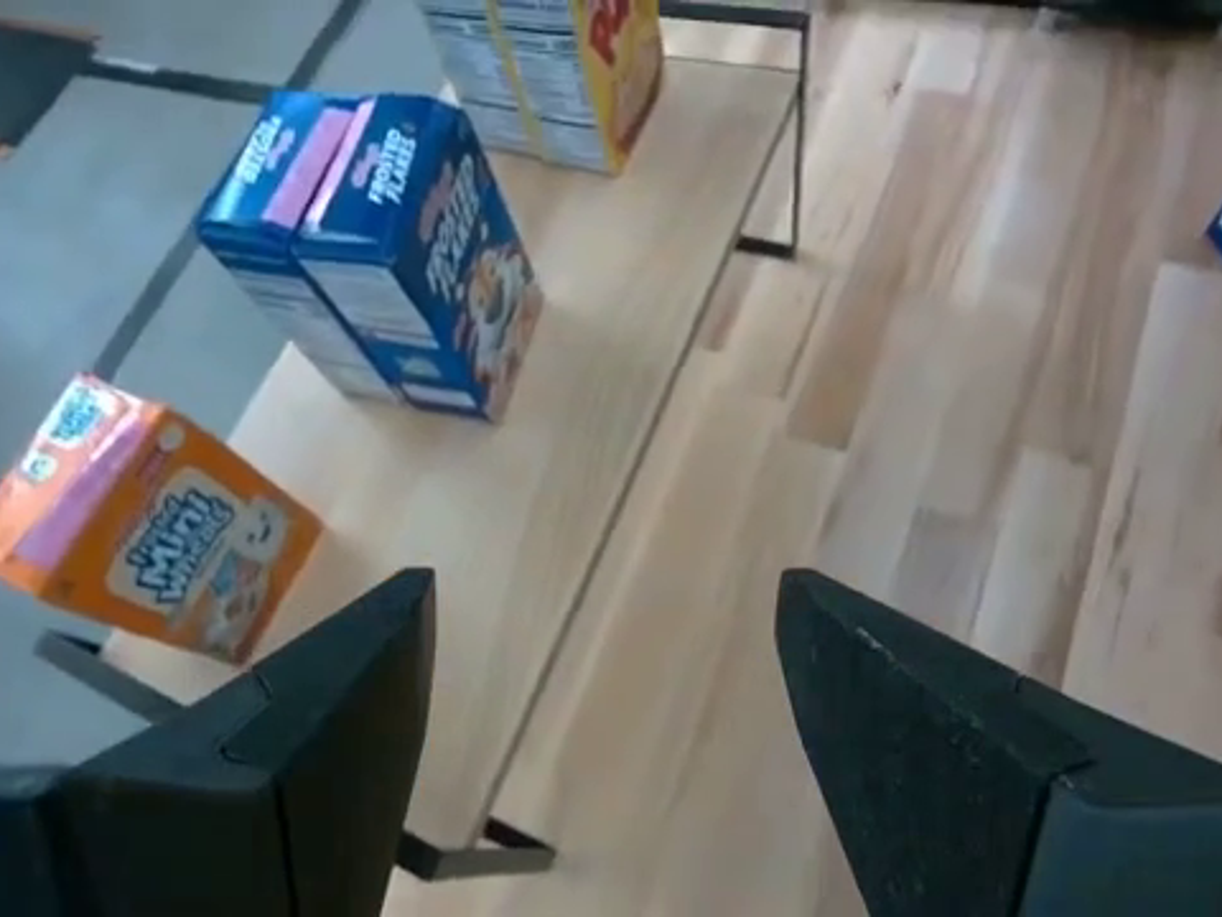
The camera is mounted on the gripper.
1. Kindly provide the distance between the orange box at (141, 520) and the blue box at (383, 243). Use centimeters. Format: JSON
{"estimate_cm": 12.2}
